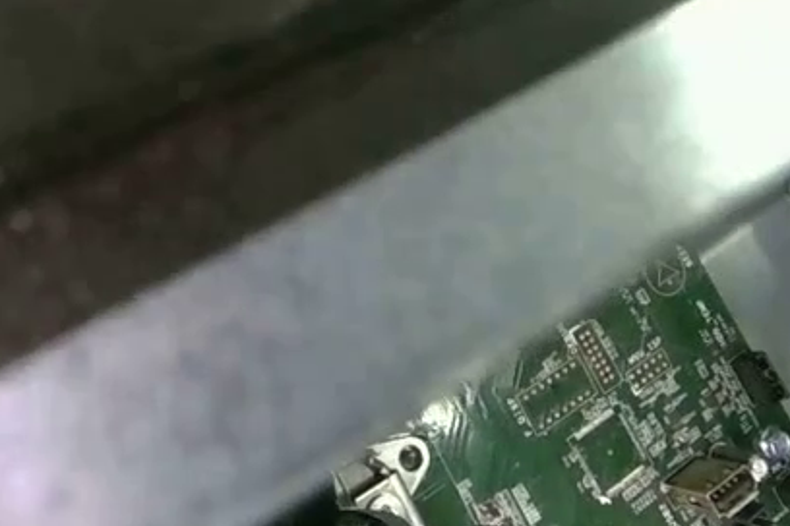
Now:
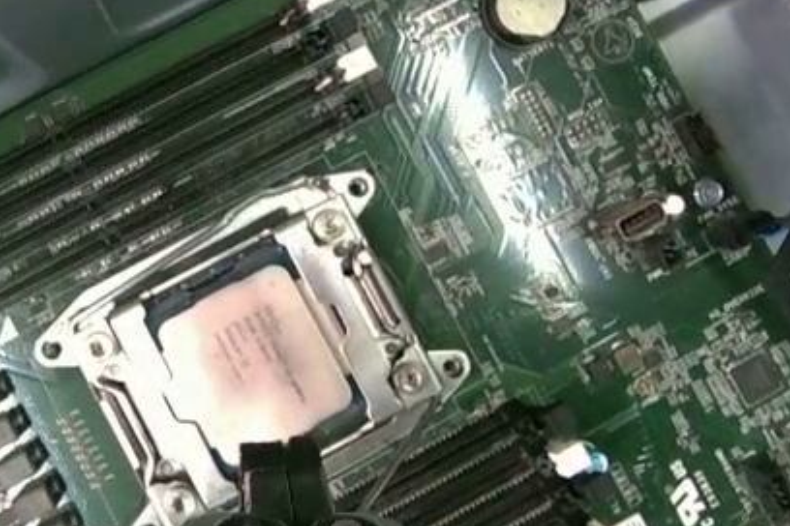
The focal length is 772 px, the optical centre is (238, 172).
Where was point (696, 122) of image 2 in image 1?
[760, 366]
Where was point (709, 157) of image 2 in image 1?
[776, 404]
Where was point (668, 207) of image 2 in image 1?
[756, 473]
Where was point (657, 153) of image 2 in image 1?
[719, 398]
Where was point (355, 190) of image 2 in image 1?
[406, 460]
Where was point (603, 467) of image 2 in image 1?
out of view
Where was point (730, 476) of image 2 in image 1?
out of view
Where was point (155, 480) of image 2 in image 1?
out of view
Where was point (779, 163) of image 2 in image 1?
out of view
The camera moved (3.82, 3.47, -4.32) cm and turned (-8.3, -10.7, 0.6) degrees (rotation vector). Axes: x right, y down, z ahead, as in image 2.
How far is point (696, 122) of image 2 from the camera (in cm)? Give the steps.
Match in image 1: (760, 366)
Lens distortion: too large to triangulate
Depth by eye ≈ 21.2 cm
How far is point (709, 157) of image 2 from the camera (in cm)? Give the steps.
Match in image 1: (776, 404)
Lens distortion: too large to triangulate
Depth by eye ≈ 21.6 cm
